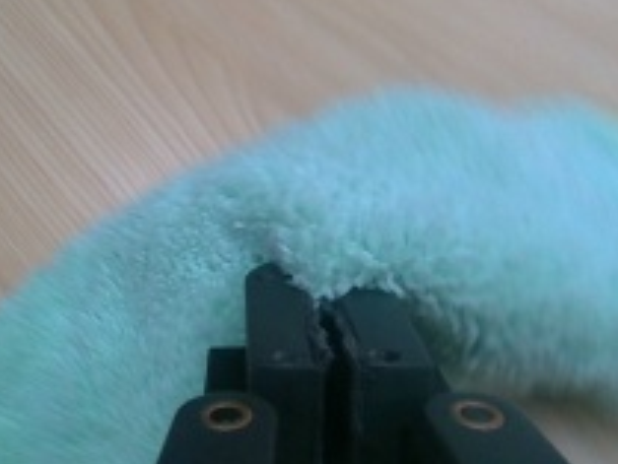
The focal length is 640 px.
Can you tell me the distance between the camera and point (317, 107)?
219 millimetres

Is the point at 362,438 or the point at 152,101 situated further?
the point at 152,101

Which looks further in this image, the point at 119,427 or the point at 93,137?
the point at 93,137

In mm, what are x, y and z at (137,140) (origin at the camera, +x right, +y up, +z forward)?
(-57, 30, 211)

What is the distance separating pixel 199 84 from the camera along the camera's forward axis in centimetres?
22.3

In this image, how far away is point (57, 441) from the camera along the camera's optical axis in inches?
6.11

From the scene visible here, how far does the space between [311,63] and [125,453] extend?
0.474 feet

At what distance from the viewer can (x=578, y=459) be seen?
0.164m

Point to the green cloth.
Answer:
(453, 232)

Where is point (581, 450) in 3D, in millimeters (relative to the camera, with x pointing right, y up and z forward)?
(69, -56, 165)

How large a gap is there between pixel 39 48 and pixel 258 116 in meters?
0.088

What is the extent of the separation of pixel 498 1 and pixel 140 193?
5.78 inches

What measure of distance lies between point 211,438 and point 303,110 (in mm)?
164

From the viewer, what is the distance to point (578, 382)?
164 mm

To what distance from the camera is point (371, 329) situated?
0.088 m

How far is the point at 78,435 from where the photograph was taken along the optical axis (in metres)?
0.155

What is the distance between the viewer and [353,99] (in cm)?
22.1

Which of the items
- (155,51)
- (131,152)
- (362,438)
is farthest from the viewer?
(155,51)
